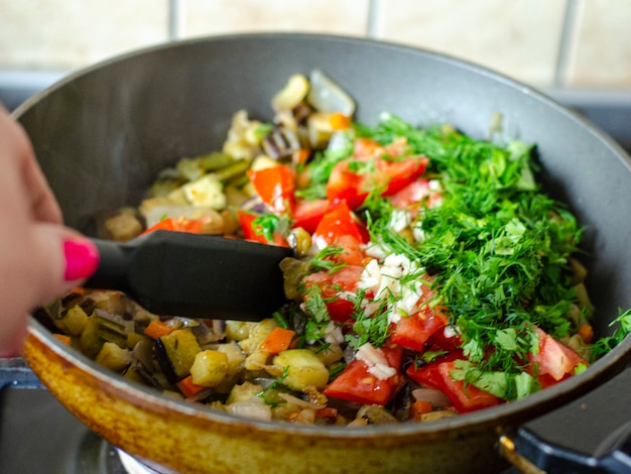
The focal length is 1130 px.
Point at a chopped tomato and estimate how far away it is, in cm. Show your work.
Location: (372, 179)
Endpoints: (327, 189), (426, 164)
Apparent span = √((426 - 327)² + (189 - 164)²) = 102 px
Physical span ≈ 5.3 cm
Distance = focal length × physical span / apparent span = 1130 × 5.3 / 102 = 58.7 cm
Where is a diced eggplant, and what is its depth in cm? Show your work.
Location: (176, 353)
Endpoints: (170, 381), (182, 329)
Apparent span = √((182 - 170)² + (381 - 329)²) = 53 px
Physical span ≈ 2.4 cm
Distance = focal length × physical span / apparent span = 1130 × 2.4 / 53 = 51.2 cm
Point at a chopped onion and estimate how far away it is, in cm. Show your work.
Location: (329, 95)
Endpoints: (309, 80), (352, 114)
Apparent span = √((352 - 309)² + (114 - 80)²) = 55 px
Physical span ≈ 3.1 cm
Distance = focal length × physical span / apparent span = 1130 × 3.1 / 55 = 63.7 cm
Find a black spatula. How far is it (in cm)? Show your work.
Location: (194, 275)
Endpoints: (99, 265), (282, 283)
Apparent span = √((282 - 99)² + (283 - 265)²) = 184 px
Physical span ≈ 7.6 cm
Distance = focal length × physical span / apparent span = 1130 × 7.6 / 184 = 46.7 cm
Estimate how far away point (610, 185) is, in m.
0.55
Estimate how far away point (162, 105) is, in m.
0.63
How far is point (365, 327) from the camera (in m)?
0.50
